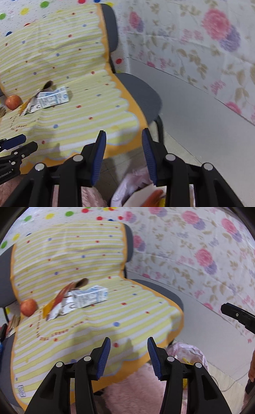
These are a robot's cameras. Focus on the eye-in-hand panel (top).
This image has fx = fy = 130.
the spot at (223, 165) distance from viewpoint (centimeters):
44.1
the yellow striped cover at (85, 116) distance from viewpoint (centimeters):
32.9
the chair at (144, 95) distance from viewpoint (centimeters):
36.8
the spot at (202, 124) distance from viewpoint (centimeters):
52.4
the spot at (44, 34) distance from viewpoint (centimeters):
41.5
the spot at (33, 147) distance from viewpoint (centimeters):
16.7
the chair at (144, 95) → the yellow striped cover at (85, 116) length (centimeters):
17.3
the spot at (138, 76) vs the spot at (173, 122) nearer:
spot at (173, 122)
